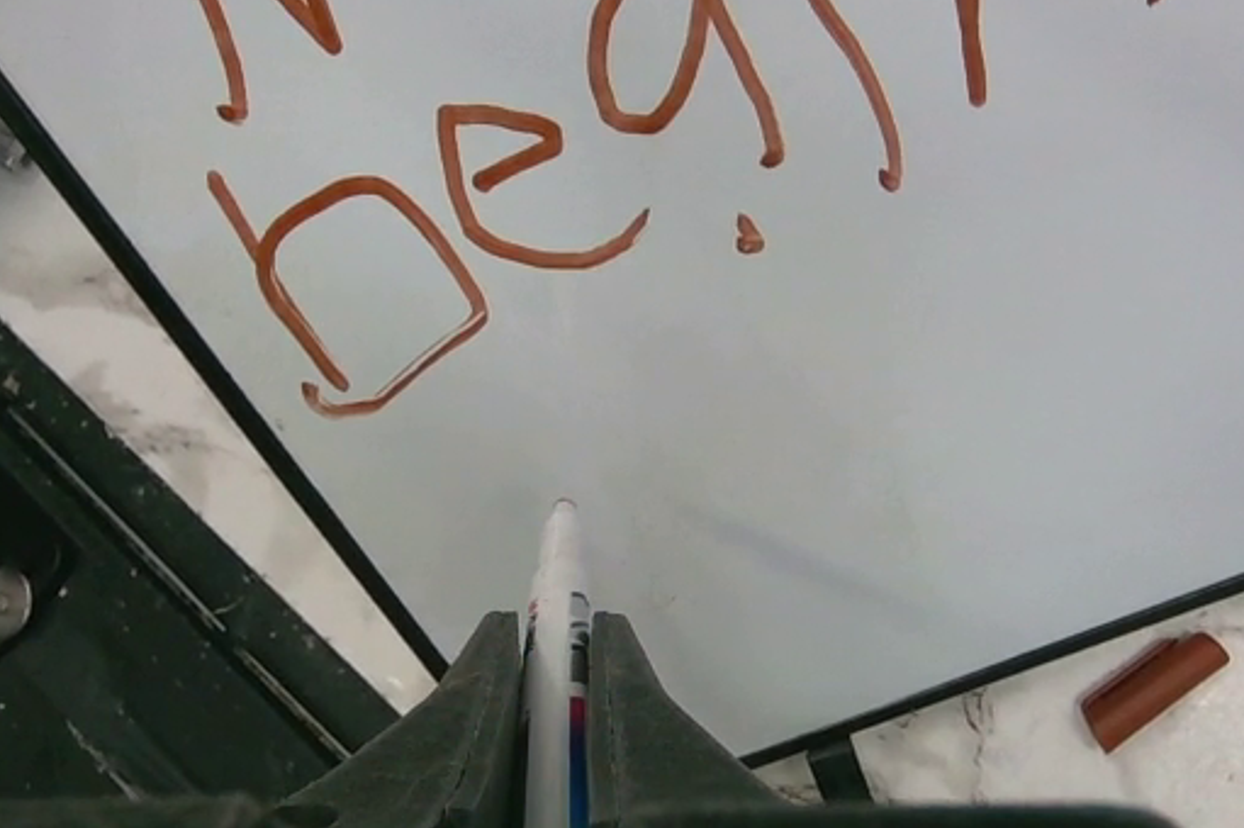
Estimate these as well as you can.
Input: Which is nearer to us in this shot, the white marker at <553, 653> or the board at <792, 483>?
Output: white marker
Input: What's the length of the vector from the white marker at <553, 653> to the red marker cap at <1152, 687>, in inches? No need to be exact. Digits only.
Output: 8
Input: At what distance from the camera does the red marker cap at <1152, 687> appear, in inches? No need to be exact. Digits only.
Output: 10
